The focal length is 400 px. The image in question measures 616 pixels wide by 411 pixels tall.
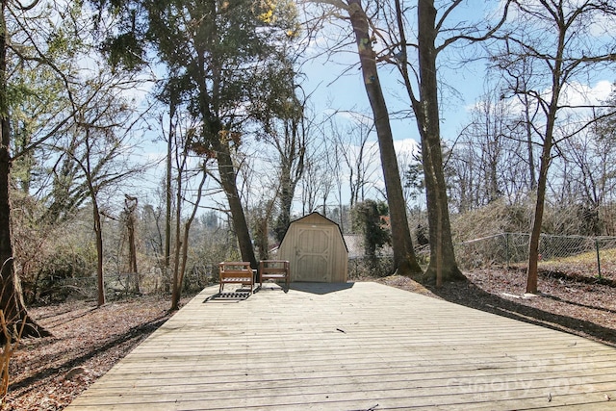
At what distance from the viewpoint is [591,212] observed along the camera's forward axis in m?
15.1

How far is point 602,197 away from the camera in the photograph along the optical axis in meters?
17.5

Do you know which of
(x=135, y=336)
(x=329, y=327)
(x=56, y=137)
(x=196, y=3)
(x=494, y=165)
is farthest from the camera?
(x=494, y=165)

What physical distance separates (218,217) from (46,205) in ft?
22.3

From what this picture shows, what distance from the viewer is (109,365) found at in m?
5.16

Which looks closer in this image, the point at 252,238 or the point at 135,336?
the point at 135,336

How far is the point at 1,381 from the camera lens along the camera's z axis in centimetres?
304

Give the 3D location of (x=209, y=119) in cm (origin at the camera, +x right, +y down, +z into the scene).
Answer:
(-289, -251, 1179)

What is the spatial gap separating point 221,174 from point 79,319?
215 inches

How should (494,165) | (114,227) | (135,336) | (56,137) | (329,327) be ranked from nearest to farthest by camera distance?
1. (329,327)
2. (135,336)
3. (56,137)
4. (114,227)
5. (494,165)

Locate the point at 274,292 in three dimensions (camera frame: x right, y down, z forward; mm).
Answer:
(-750, 1956, 9102)

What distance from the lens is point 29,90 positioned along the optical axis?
18.3 ft

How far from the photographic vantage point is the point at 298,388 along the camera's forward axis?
2980 millimetres

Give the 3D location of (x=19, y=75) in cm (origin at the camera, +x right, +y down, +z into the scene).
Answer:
(-491, -222, 687)

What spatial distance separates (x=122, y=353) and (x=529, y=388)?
5.15 meters

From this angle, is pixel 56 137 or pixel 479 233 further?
pixel 479 233

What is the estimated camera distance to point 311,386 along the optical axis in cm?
301

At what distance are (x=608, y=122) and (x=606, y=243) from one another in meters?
3.80

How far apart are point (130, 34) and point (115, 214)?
30.7 ft

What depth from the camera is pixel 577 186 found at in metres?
21.1

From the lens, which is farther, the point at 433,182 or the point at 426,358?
the point at 433,182

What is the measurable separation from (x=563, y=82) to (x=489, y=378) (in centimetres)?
698

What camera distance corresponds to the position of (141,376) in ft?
10.4
